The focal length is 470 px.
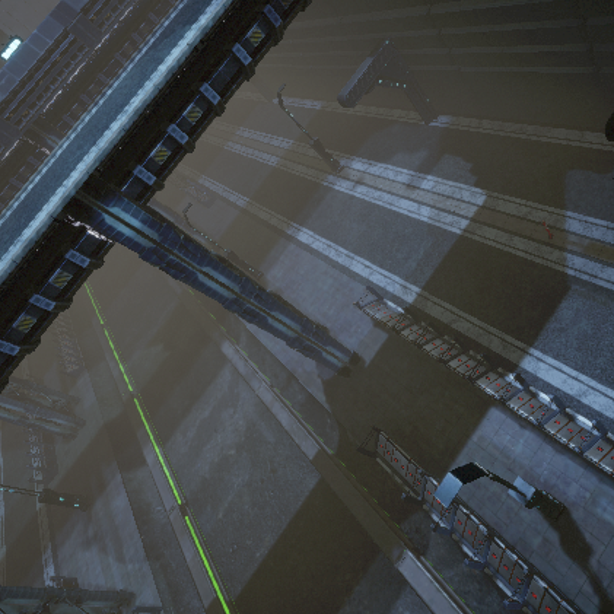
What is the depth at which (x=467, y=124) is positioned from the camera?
21.1 m

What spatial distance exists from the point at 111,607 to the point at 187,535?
396cm

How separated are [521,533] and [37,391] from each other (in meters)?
28.9

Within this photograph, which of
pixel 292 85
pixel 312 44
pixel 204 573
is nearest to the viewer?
pixel 204 573

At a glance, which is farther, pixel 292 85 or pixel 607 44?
pixel 292 85

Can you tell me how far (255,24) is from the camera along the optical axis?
38.5 feet

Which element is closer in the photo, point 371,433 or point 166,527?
point 371,433

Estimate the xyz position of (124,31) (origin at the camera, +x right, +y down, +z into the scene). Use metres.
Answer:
(-8.95, -13.70, 22.73)

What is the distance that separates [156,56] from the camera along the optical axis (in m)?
12.2

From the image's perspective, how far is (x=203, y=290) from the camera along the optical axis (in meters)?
14.2

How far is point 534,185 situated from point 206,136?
32.3 meters

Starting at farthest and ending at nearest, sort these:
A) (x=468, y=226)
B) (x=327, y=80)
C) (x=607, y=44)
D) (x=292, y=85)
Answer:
(x=292, y=85) > (x=327, y=80) > (x=468, y=226) > (x=607, y=44)

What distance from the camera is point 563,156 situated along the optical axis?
1687 cm

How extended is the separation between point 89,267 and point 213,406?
14536 millimetres

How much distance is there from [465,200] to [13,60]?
21256 mm

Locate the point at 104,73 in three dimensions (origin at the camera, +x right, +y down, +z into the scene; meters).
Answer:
(-10.06, -11.75, 23.27)

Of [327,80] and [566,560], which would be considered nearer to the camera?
[566,560]

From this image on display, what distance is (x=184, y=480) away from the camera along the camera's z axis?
24305 mm

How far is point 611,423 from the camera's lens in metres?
12.4

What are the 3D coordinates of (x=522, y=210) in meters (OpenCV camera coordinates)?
(8.32, -3.72, 17.03)

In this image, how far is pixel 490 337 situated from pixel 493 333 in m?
0.18

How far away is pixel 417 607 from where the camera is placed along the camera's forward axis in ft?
48.6

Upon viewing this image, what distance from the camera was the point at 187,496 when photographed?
77.6 ft
